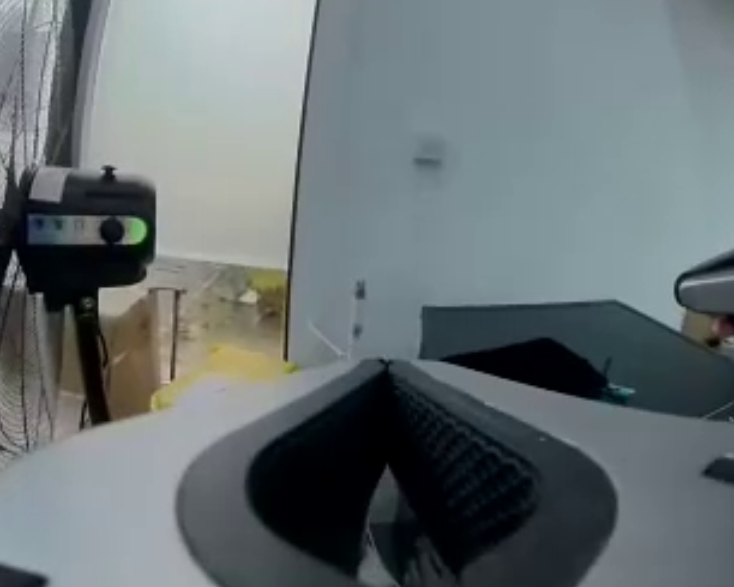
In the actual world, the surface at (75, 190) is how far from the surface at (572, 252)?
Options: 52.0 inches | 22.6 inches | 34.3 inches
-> 52.0 inches
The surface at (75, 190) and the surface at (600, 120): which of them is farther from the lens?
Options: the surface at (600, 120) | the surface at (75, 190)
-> the surface at (600, 120)
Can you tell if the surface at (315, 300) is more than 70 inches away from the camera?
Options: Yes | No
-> No
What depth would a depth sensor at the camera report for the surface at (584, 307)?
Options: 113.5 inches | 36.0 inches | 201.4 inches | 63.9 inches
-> 36.0 inches
